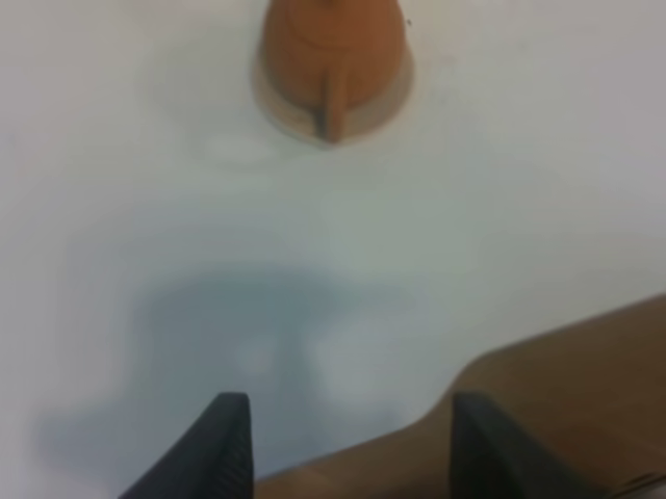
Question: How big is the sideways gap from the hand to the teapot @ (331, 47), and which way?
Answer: About 0.6 centimetres to the left, I think.

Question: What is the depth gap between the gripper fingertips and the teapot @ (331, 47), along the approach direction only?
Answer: Around 26.5 centimetres to go.

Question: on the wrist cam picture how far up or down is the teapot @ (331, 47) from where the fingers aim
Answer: Approximately 4.3 centimetres up.

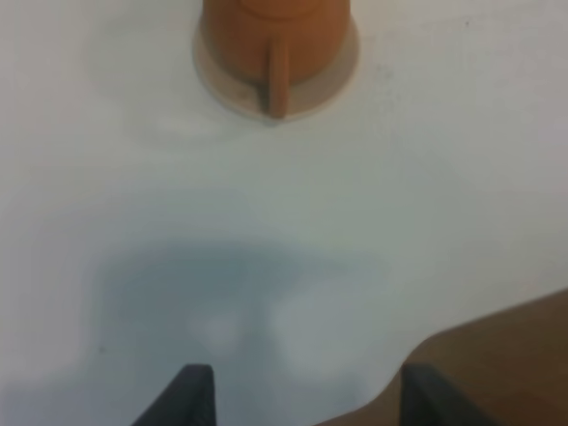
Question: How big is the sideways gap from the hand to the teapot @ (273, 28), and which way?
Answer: About 1.4 centimetres to the left, I think.

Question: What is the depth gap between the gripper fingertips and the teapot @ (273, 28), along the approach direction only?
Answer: Around 23.4 centimetres to go.

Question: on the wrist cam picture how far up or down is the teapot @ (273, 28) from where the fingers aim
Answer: Approximately 5.4 centimetres up.

